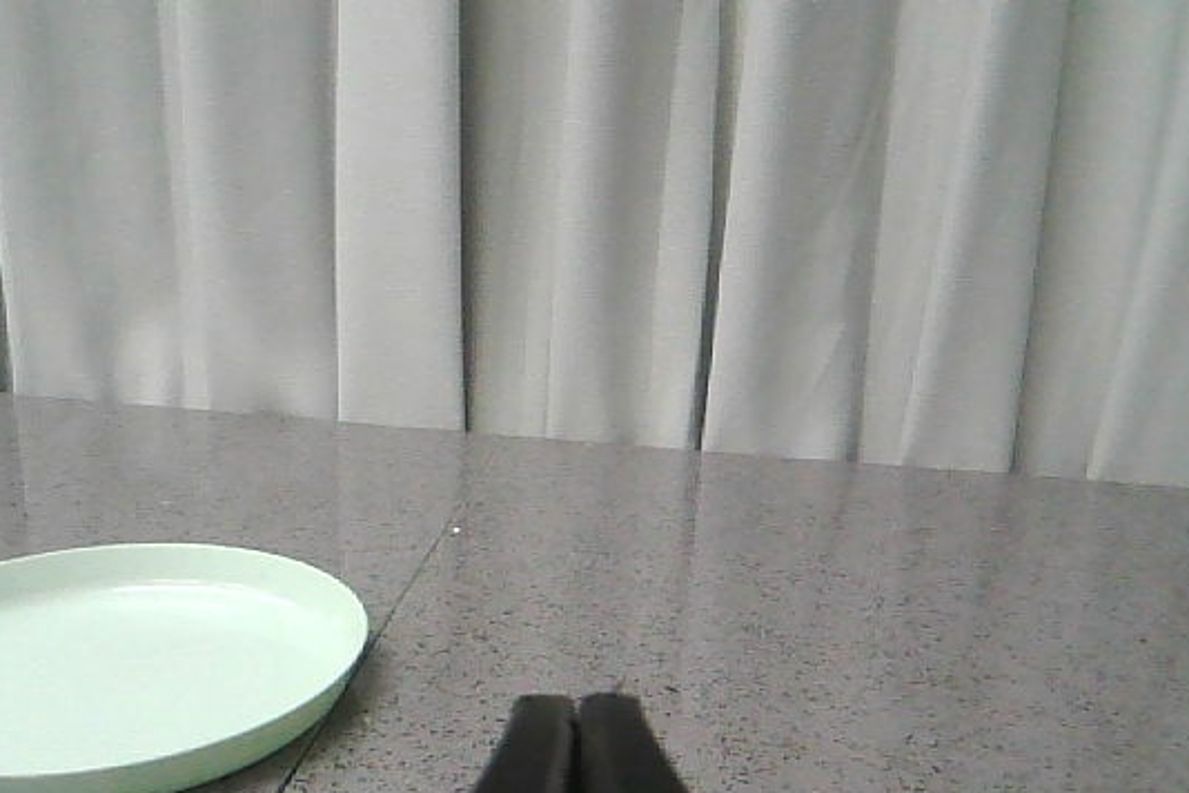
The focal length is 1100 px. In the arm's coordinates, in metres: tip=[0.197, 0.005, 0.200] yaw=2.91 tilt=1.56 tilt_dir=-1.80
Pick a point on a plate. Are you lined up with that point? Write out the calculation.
Plate: pixel (105, 669)
Where the gripper would land, going straight down: (581, 772)
Error right in the picture ≈ -0.175 m
Error up in the picture ≈ 0.274 m
Picture right, in the arm's axes = (cos(yaw), sin(yaw)) = (cos(2.91), sin(2.91)) = (-0.973, 0.230)
Picture up, in the arm's axes = (-sin(yaw), cos(yaw)) = (-0.230, -0.973)
Move = error right × picture right + error up × picture up = -0.175 × (-0.973, 0.230) + 0.274 × (-0.230, -0.973) = (0.107, -0.307) m
New position = tip + move = (0.197, 0.005) + (0.107, -0.307) = (0.304, -0.302) m
Length of the move = √(0.107² + (-0.307)²) = 0.325 m
Lined up (within 0.02 m)? 0.325 ≥ 0.02, so no
